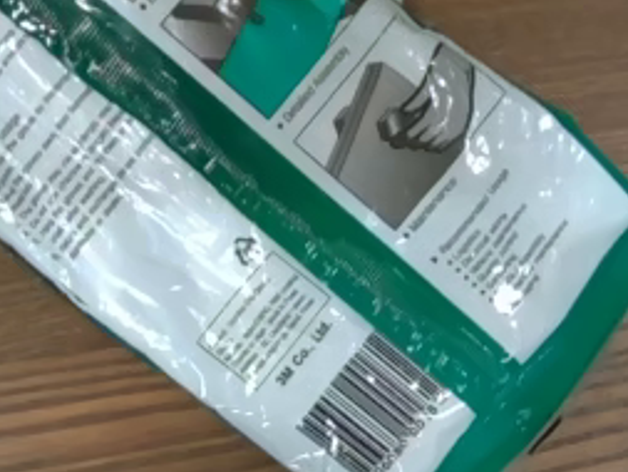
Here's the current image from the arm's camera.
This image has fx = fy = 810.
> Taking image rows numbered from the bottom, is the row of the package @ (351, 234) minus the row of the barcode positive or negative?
Positive.
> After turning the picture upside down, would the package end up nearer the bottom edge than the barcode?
Yes.
